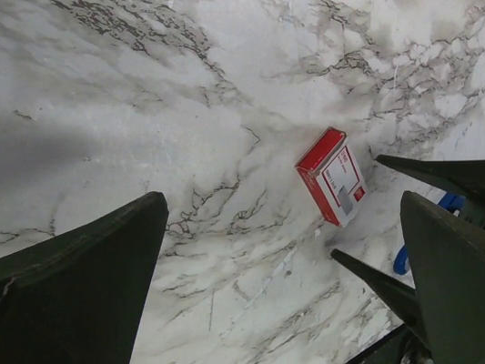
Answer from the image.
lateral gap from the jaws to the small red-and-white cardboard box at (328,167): Right 1.0 inches
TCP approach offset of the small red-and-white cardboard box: 3.1 inches
